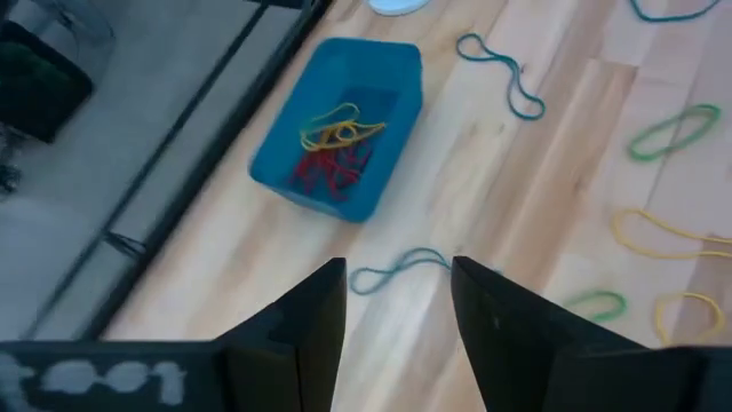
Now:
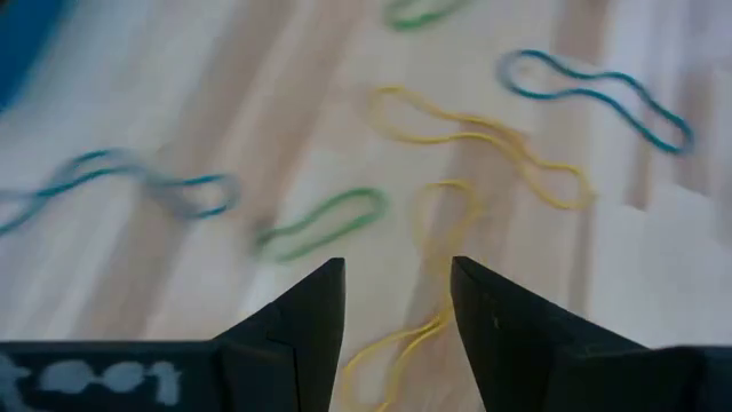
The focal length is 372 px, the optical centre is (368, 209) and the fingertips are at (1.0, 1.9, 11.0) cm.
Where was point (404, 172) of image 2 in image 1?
[645, 280]
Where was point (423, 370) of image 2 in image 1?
out of view
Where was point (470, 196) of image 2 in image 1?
[716, 309]
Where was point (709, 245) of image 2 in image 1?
out of view
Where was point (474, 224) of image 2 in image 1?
[720, 336]
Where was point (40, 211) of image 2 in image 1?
[386, 282]
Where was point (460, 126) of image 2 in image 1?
[702, 244]
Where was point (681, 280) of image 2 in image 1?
out of view
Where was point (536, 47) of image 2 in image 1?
out of view
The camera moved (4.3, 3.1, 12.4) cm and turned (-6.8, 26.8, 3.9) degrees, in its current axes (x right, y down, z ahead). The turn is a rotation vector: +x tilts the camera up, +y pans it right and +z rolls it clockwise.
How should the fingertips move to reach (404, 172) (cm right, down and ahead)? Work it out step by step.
Same point in image 1: (645, 280)
Lens distortion: small
With the camera's turn undone = (645, 280) rotated by (6.8, -26.8, -3.9) degrees = (433, 216)
Disparity in y = 216 − 172 = 44 px
Pixels from centre = 216 − 209 = 7 px
Depth = (focal length × move down − pixels from centre × move ahead) ÷ disparity = (372 × 3.1 − 7 × 12.4) ÷ 44 = (1153.2 − 86.8) ÷ 44 = 1066.4 ÷ 44 = 24.2 cm
Right of the camera = (x − centre x) × depth ÷ focal length = (404 − 368) × 24.2 ÷ 372 = 2.3 cm
Down from the camera = (y − centre y) × depth ÷ focal length = (172 − 209) × 24.2 ÷ 372 = -2.4 cm
From the fingertips = (right, down, depth) − fingertips = (2.3, -2.4, 24.2) − (1.0, 1.9, 11.0) = (1.3, -4.3, 13.2) cm
Would the fingertips close on that exact spot? no
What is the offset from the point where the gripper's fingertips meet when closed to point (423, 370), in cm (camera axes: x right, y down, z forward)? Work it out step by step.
Same point in image 1: out of view, so can't triangulate
Depth by eye ≈ 20.3 cm
Right of the camera = (x − centre x) × depth ÷ focal length = (423 − 368) × 20.3 ÷ 372 = 3.0 cm
Down from the camera = (y − centre y) × depth ÷ focal length = (370 − 209) × 20.3 ÷ 372 = 8.8 cm
From the fingertips = (right, down, depth) − fingertips = (3.0, 8.8, 20.3) − (1.0, 1.9, 11.0) = (2.0, 6.9, 9.3) cm
Would the fingertips close on that exact spot? no
